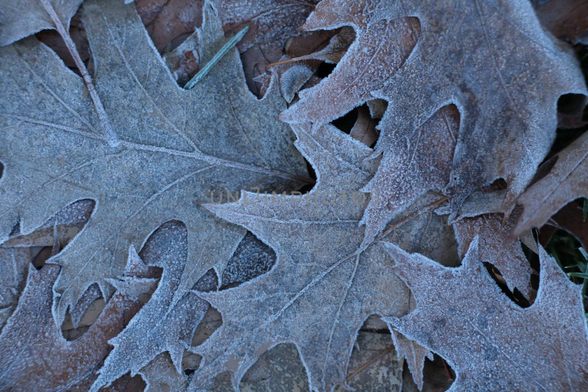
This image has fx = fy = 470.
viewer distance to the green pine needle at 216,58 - 5.9 inches
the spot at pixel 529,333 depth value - 5.4 inches
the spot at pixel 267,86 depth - 6.0 inches
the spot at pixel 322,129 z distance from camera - 5.6 inches
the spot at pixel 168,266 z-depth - 6.0 inches
